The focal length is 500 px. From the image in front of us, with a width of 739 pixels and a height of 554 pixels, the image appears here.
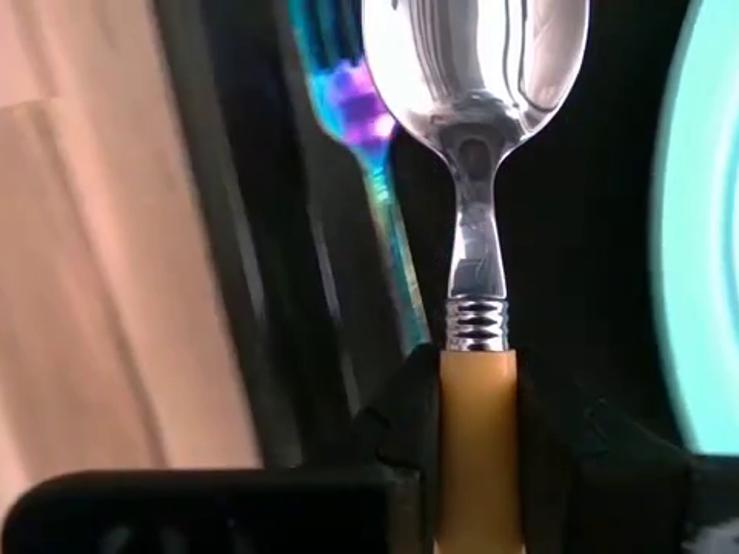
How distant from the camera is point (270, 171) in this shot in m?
0.133

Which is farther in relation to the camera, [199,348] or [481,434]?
[199,348]

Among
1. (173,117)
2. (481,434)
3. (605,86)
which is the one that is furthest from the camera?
(173,117)

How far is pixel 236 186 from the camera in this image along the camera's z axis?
5.13 inches

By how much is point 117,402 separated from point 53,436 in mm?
23

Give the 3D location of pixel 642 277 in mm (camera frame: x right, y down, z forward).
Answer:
(73, 0, 127)

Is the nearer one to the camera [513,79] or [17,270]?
[513,79]

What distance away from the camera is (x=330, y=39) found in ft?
0.421

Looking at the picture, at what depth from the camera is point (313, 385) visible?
138mm

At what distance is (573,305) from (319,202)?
7.4cm

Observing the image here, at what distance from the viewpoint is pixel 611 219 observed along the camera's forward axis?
0.126 metres

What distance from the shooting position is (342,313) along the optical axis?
0.453 feet

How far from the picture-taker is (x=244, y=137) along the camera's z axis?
131 mm

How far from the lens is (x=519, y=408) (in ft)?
0.258

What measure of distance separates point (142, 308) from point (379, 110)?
0.285ft

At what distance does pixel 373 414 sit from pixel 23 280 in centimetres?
13.0

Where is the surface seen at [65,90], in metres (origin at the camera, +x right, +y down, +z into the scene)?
(-0.083, -0.051, 0.145)

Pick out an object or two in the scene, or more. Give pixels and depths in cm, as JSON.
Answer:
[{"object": "blue fork", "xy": [362, 146], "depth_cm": 13.1}, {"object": "spoon", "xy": [476, 70], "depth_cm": 9.3}]
